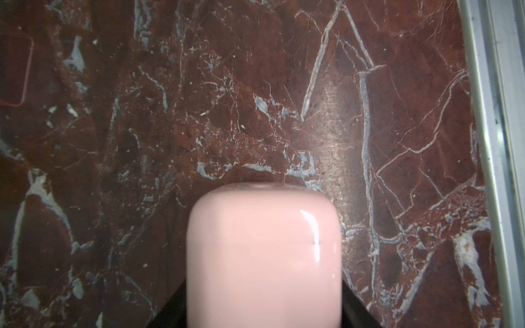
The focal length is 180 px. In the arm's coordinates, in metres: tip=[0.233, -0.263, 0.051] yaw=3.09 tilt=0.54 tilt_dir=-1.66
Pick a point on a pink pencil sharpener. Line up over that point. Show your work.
Pink pencil sharpener: pixel (264, 255)
Going straight down, the gripper lands at: (262, 266)
Gap right in the picture ≈ 0.000 m
Gap up in the picture ≈ 0.020 m
Picture right, in the arm's axes = (cos(yaw), sin(yaw)) = (cos(3.09), sin(3.09)) = (-0.999, 0.052)
Picture up, in the arm's axes = (-sin(yaw), cos(yaw)) = (-0.052, -0.999)
Move = gap right × picture right + gap up × picture up = 0.000 × (-0.999, 0.052) + 0.020 × (-0.052, -0.999) = (-0.001, -0.020) m
Goal = tip + move = (0.233, -0.263) + (-0.001, -0.020) = (0.232, -0.283) m
Length of the move = √((-0.001)² + (-0.020)²) = 0.02002 m
Already lined up (within 0.02 m)? 0.02002 ≥ 0.02, so no
